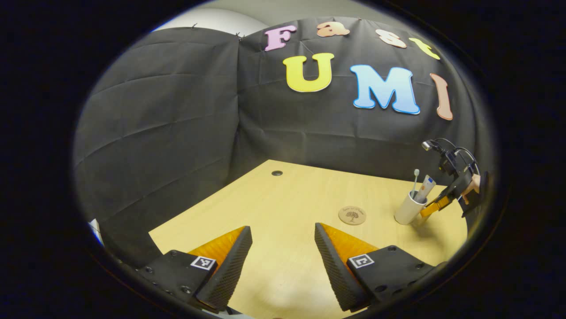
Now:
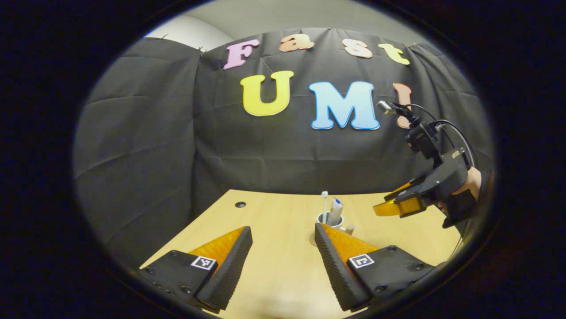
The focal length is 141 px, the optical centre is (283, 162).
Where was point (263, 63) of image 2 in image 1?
[303, 45]
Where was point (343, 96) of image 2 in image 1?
[384, 79]
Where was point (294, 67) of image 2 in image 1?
[333, 50]
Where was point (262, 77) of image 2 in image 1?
[304, 58]
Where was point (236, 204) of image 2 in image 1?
[273, 173]
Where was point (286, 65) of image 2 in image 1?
[326, 48]
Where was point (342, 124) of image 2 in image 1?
[383, 105]
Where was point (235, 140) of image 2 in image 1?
[279, 114]
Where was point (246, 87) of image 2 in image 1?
[289, 66]
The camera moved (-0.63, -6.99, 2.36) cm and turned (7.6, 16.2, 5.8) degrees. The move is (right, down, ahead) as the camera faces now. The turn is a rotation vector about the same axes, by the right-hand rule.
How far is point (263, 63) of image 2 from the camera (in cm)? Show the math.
Match in image 1: (303, 45)
Lens distortion: too large to triangulate
Estimated depth ≈ 74.7 cm
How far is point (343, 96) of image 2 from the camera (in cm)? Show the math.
Match in image 1: (384, 79)
Lens distortion: too large to triangulate
Estimated depth ≈ 69.6 cm
